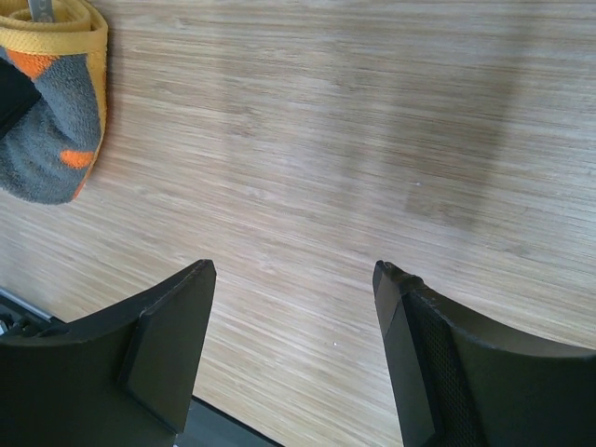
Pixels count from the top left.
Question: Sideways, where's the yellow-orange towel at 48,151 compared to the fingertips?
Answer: left 15.0 centimeters

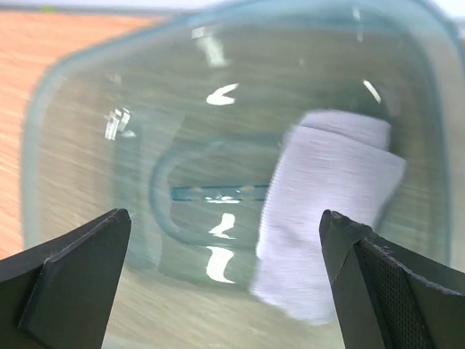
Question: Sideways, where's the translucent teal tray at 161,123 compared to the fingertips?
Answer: left 6.7 centimeters

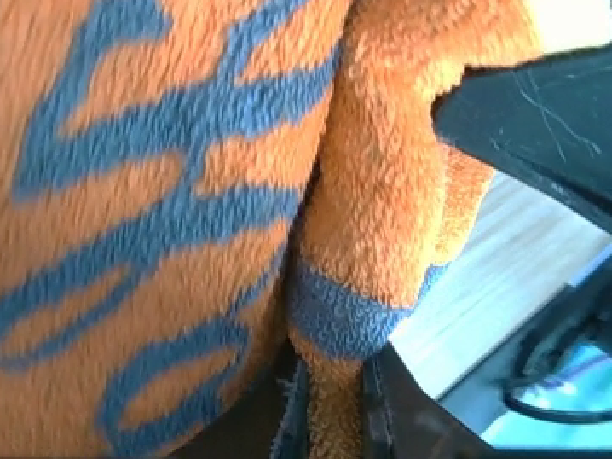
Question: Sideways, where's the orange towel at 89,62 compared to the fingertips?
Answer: left 2.7 centimeters

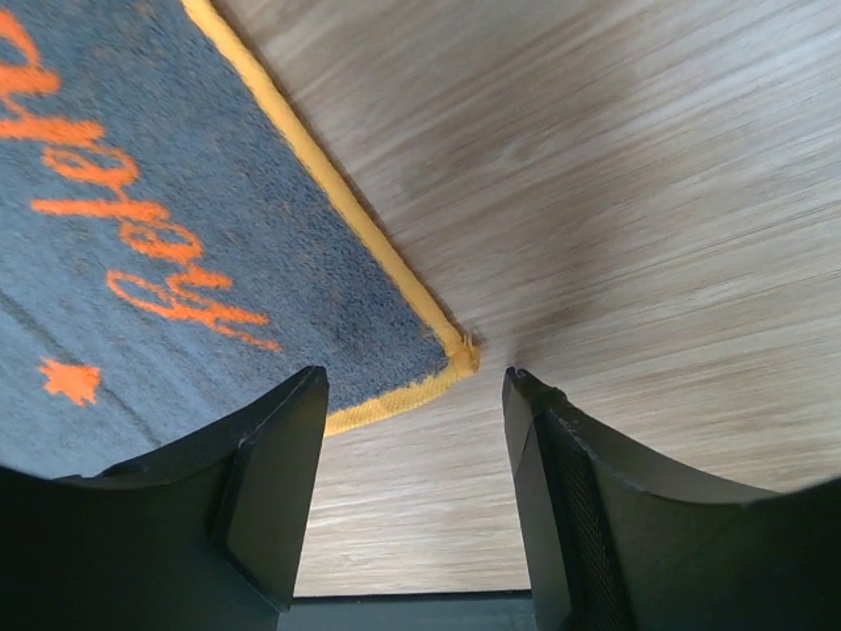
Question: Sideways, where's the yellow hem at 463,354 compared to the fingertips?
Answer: right 1.5 centimeters

